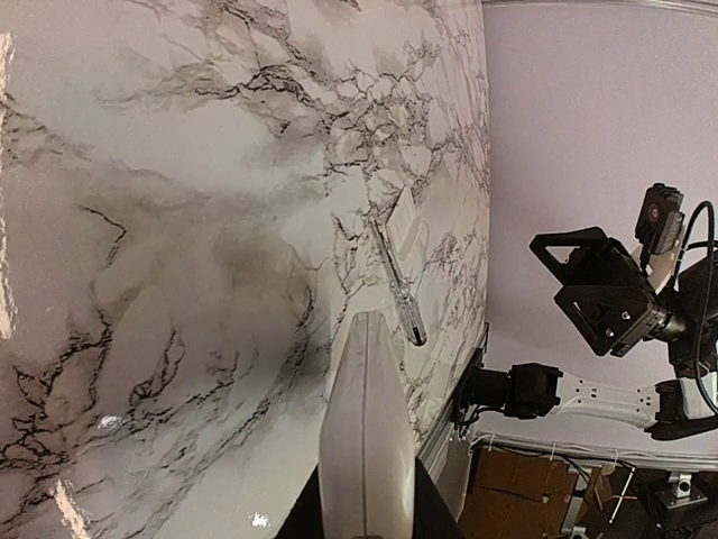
> Less than 20 inches between the lens and the remote control located at 411,314?
Yes.
> Which is closer: the rod located at 398,281, the spot at 331,318?
The spot at 331,318.
> Can you measure the rod located at 398,281 to the spot at 386,366? In inches, please. A rough figure will do.
7 inches.
> What depth does the camera see the spot at 175,503 at? In inches, please. A rough figure will do.
4 inches.
> Find the distance between the spot at 386,366 and the camera. In inches, please. A rough figure will do.
4 inches.
